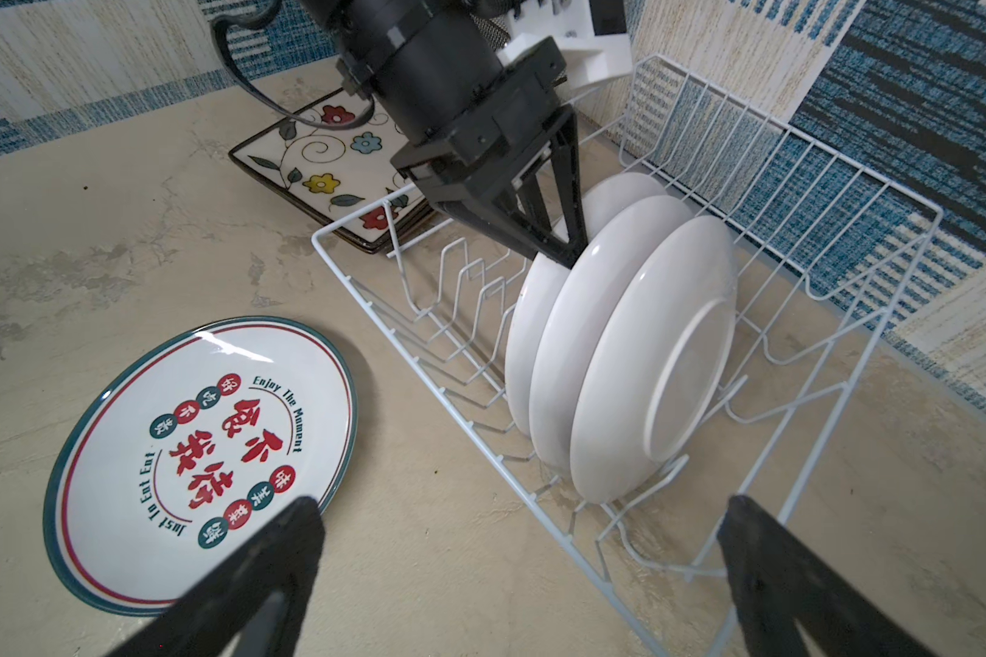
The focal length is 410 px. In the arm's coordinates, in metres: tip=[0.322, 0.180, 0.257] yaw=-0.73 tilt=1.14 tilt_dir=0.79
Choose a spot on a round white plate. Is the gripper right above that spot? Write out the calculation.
Round white plate: at (660, 355)
Where the gripper would land: (487, 606)
Gap right in the picture ≈ 0.089 m
Gap up in the picture ≈ 0.102 m
Picture right, in the arm's axes = (cos(yaw), sin(yaw)) = (cos(-0.73), sin(-0.73)) = (0.745, -0.667)
Picture up, in the arm's axes = (-sin(yaw), cos(yaw)) = (0.667, 0.745)
Move = gap right × picture right + gap up × picture up = 0.089 × (0.745, -0.667) + 0.102 × (0.667, 0.745) = (0.134, 0.017) m
Goal = tip + move = (0.322, 0.180) + (0.134, 0.017) = (0.456, 0.197) m
Length of the move = √(0.134² + 0.017²) = 0.135 m
Lined up (within 0.02 m)? 0.135 ≥ 0.02, so no
